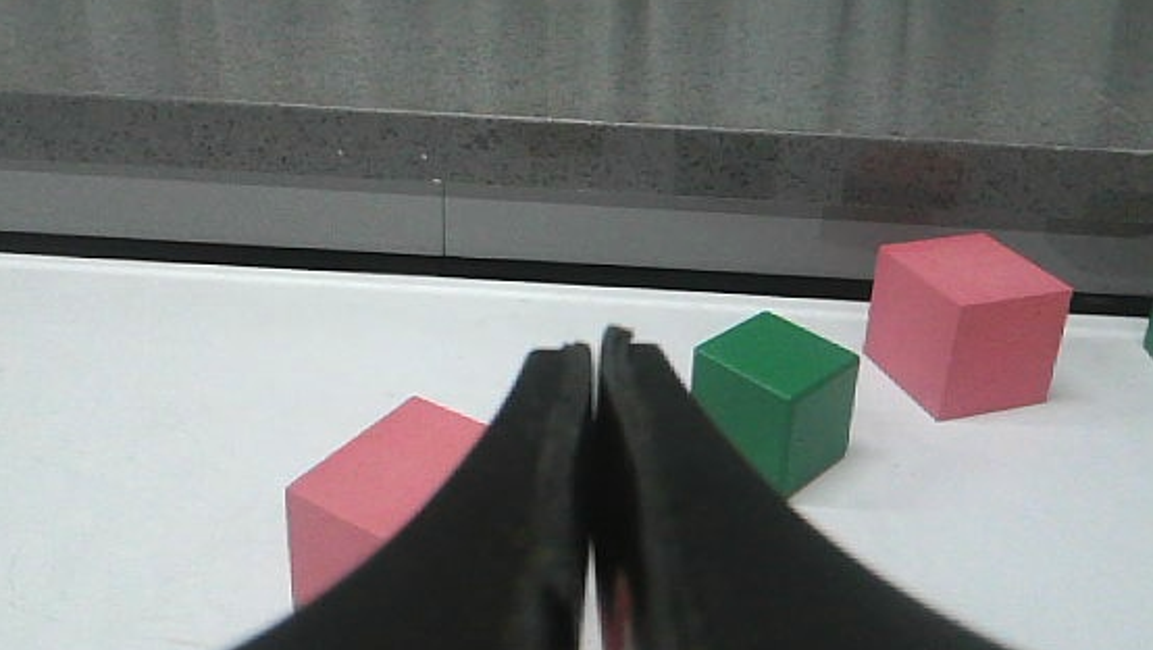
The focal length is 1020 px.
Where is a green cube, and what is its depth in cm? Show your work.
Pixel: (773, 384)
Endpoints: (731, 328), (842, 452)
Size in the image = √((842 − 731)² + (452 − 328)²) = 166 px
Real size ≈ 6.8 cm
Depth = focal length × real size ÷ size in the image = 1020 × 6.8 ÷ 166 = 41.8 cm
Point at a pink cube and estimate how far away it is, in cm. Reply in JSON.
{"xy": [968, 317], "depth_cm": 44.2}
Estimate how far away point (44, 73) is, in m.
0.566
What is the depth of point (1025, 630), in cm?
35.0
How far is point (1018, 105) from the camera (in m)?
0.588
